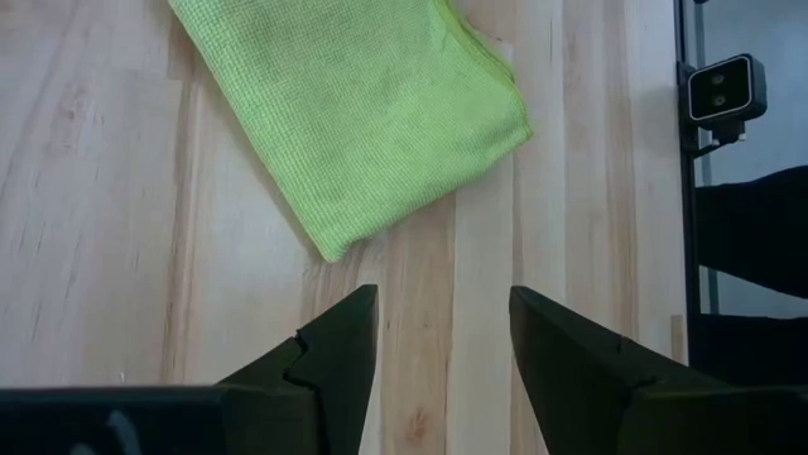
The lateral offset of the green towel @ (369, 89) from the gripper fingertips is 1.2 in left.
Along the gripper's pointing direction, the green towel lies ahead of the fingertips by 5.2 in.
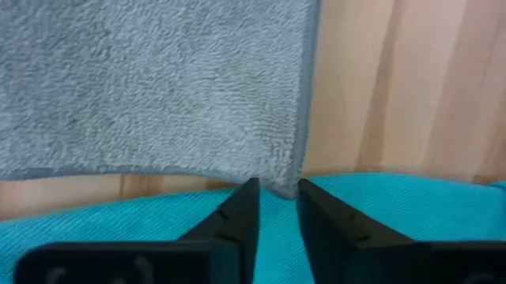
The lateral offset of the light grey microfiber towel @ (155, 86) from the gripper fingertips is 2.3 in left.
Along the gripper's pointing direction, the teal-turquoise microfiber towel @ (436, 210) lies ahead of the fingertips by 1.7 in.
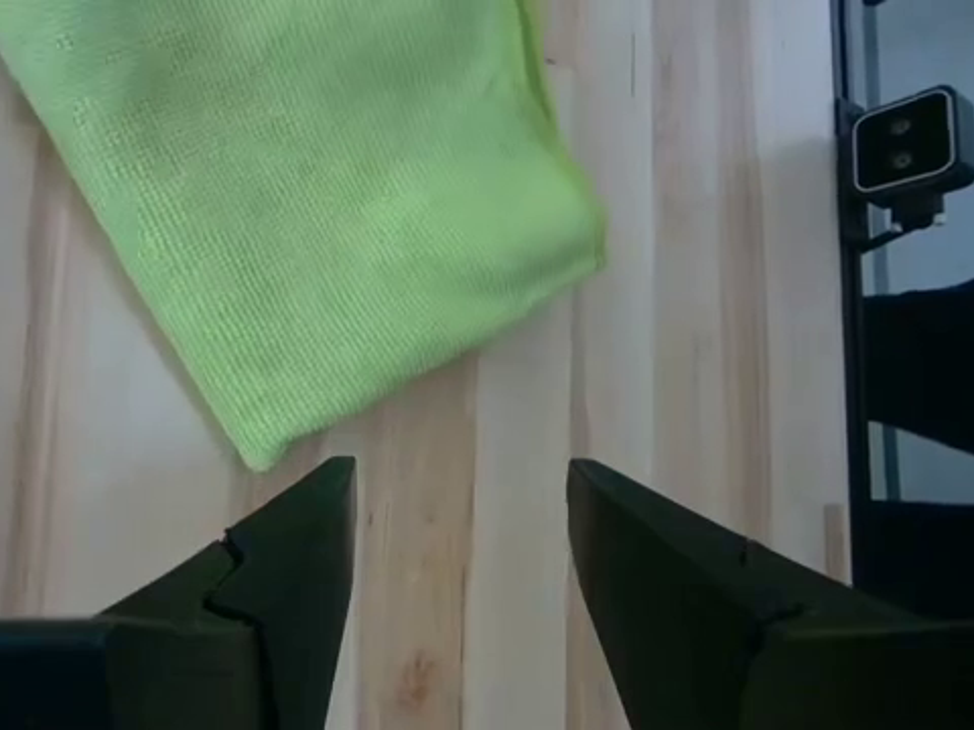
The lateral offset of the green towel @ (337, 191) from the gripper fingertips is 1.2 in left.
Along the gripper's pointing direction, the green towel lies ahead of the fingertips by 4.6 in.
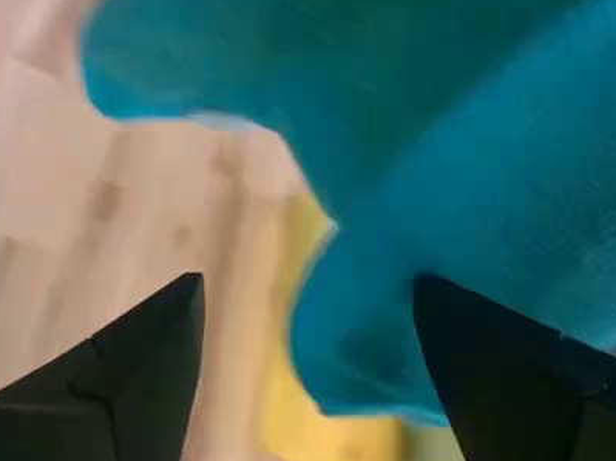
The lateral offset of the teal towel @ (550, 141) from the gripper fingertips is 1.6 in right.
